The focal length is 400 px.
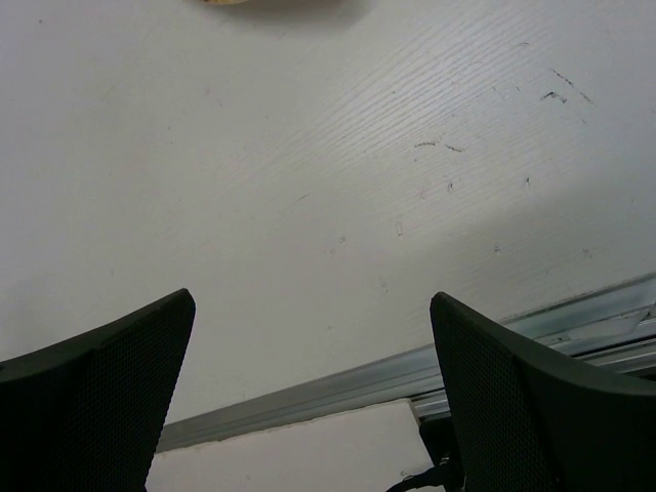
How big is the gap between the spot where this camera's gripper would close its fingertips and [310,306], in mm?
221

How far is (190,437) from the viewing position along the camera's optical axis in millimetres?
478

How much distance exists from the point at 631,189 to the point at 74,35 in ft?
1.895

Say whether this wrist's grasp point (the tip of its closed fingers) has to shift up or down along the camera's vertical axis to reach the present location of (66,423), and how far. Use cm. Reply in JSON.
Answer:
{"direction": "down", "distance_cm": 1.7}

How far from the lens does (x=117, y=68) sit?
0.442m

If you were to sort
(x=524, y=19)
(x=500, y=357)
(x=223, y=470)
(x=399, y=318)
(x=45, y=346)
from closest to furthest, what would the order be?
(x=500, y=357) → (x=524, y=19) → (x=399, y=318) → (x=223, y=470) → (x=45, y=346)

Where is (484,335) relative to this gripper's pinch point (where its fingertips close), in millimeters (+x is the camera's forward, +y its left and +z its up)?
(-51, -45, -4)

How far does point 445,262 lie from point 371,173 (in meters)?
0.090

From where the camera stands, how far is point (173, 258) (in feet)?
1.457

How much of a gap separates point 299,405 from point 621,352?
0.268 m

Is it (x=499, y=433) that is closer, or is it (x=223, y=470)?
(x=499, y=433)

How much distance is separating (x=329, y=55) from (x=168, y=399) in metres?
0.287

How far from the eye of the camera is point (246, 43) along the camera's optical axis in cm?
35.7

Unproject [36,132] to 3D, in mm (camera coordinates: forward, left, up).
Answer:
(538, 396, 162)

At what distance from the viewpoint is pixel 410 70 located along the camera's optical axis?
0.293 metres

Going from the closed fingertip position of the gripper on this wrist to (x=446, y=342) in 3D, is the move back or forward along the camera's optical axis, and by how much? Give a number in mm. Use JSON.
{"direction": "back", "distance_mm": 20}

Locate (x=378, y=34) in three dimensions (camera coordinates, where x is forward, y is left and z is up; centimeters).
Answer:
(30.0, -3.8, 16.4)

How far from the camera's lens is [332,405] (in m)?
0.370

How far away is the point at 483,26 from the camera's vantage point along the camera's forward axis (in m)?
0.266

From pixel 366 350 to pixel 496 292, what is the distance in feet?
0.391

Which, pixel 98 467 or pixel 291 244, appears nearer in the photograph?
pixel 98 467

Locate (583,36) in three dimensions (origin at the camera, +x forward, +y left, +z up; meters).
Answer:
(0.241, -0.155, 0.131)

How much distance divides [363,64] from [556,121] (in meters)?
0.145

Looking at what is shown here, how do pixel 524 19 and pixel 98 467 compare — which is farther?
pixel 524 19

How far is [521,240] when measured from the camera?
0.902 ft

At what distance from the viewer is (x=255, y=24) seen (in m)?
0.349

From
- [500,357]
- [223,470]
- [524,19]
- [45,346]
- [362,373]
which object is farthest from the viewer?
[45,346]
